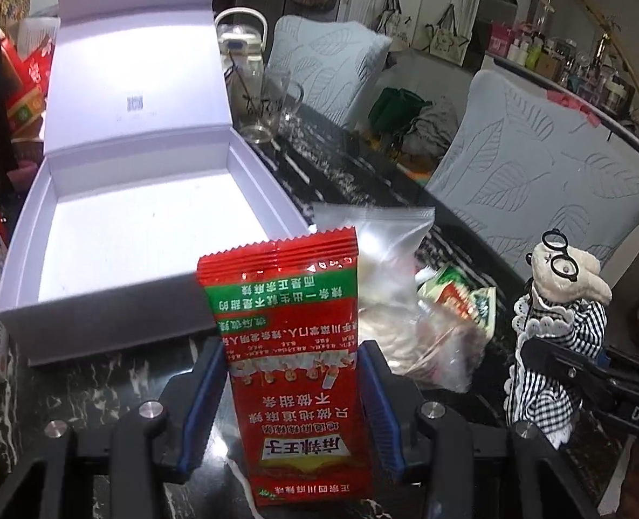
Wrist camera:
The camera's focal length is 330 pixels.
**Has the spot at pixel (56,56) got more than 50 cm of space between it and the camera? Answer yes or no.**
no

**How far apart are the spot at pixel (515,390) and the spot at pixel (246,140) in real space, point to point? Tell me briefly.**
45.3 cm or so.

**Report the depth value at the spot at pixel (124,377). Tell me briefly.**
Estimated at 17.9 cm.

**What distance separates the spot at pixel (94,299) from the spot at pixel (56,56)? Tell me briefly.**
Best guess: 35.5 cm.

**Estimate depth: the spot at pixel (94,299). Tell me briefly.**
The spot at pixel (94,299) sits about 15.8 cm away.

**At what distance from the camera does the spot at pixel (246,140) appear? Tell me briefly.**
46.2 cm.

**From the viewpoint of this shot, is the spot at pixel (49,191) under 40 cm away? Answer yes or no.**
yes

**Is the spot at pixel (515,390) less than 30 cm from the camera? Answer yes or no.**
yes

